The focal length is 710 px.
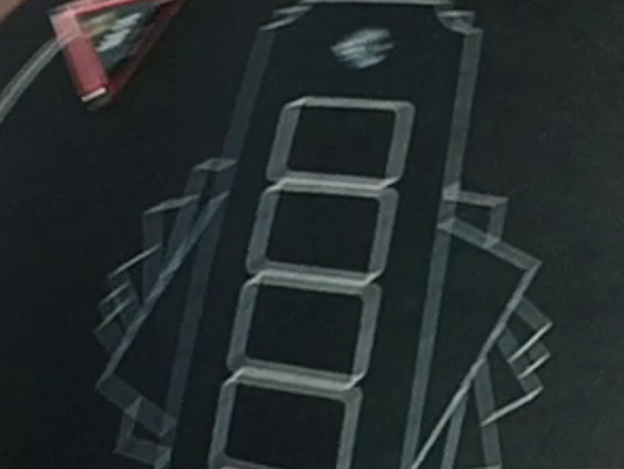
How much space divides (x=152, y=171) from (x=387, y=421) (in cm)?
13.7

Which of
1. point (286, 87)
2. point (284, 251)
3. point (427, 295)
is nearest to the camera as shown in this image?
point (427, 295)

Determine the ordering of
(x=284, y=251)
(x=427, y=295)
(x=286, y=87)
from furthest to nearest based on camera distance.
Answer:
(x=286, y=87) > (x=284, y=251) > (x=427, y=295)

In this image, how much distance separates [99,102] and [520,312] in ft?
0.656

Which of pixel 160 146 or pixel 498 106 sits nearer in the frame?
pixel 498 106

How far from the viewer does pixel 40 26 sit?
1.100ft

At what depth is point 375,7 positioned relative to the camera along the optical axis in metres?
0.279

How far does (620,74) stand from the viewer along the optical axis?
0.787ft

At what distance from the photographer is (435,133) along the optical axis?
0.827ft

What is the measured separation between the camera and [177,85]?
294 mm

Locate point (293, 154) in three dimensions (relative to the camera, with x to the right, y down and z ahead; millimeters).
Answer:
(-7, -30, 266)

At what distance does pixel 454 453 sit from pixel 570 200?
9.3cm

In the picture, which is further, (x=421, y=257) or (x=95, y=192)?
(x=95, y=192)

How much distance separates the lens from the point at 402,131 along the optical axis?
256mm

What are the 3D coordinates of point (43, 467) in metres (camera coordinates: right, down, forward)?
(-0.107, 0.087, 0.253)

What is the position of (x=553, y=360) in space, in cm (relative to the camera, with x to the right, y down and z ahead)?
(7.7, 4.0, 21.3)

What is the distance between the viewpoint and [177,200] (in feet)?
0.898

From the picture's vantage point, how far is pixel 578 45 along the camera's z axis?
0.249 m

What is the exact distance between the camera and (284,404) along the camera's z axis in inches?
9.20

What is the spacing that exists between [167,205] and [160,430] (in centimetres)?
8.6

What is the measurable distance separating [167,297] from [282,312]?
0.047m

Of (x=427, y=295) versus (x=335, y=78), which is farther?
(x=335, y=78)

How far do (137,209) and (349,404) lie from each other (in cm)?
11.6
